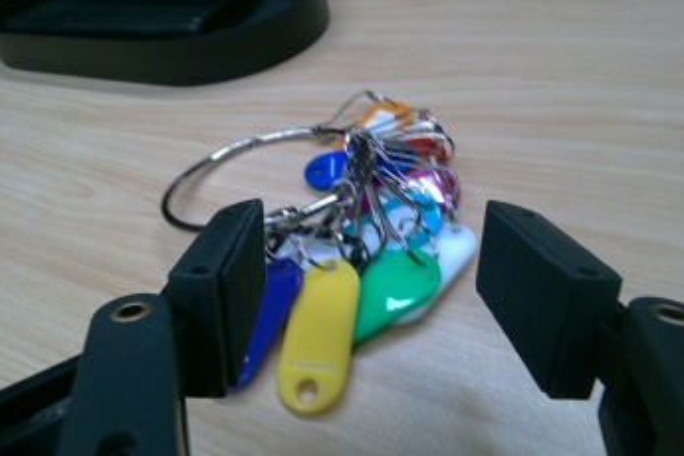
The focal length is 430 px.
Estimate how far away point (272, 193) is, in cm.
18.8
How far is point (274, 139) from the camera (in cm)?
21.4
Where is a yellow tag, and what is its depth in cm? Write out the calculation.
Position in the image: (316, 330)
Endpoints: (306, 415), (329, 260)
Size in pixels = sqrt((329 - 306)^2 + (415 - 260)^2) = 157 px
Physical size ≈ 4.7 cm
Depth = focal length * physical size / size in pixels = 430 * 4.7 / 157 = 12.9 cm
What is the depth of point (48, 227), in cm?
19.2
